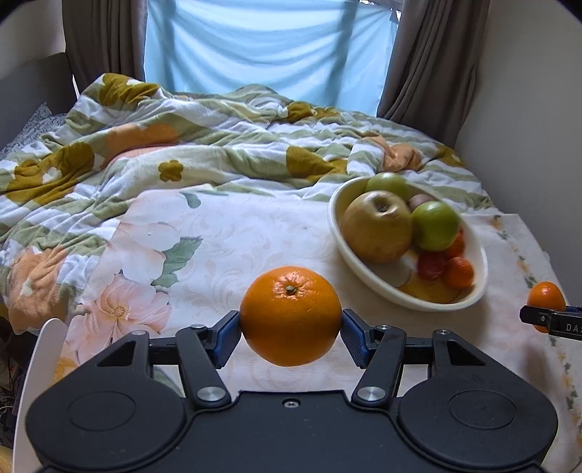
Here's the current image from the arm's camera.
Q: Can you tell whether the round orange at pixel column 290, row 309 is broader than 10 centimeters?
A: no
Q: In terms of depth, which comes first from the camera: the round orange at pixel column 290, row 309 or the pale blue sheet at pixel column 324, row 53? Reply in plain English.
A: When the round orange at pixel column 290, row 309 and the pale blue sheet are compared by distance to the camera, the closer is the round orange.
